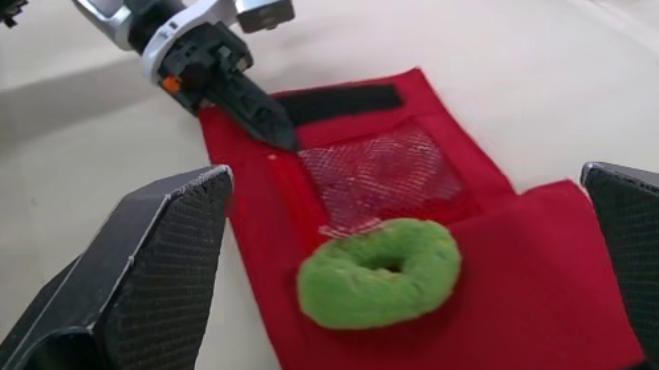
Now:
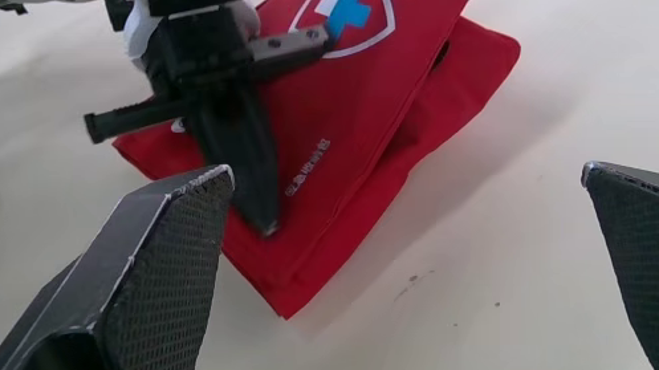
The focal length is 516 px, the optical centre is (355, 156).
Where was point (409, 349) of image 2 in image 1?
out of view
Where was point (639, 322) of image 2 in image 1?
on the gripper
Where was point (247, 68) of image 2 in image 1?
moved
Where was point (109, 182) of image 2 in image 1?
hidden
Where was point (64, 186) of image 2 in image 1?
hidden
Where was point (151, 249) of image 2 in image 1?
on the gripper
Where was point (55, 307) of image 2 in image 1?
on the gripper
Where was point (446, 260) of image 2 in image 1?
out of view
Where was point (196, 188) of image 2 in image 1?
on the gripper
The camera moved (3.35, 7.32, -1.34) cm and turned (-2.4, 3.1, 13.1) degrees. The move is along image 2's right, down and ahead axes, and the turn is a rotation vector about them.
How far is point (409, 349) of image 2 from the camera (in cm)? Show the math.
Match in image 1: out of view, so can't triangulate
Estimated depth ≈ 20.8 cm
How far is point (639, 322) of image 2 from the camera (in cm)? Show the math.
Match in image 1: it moves with the camera, so can't triangulate
Estimated depth ≈ 8.3 cm
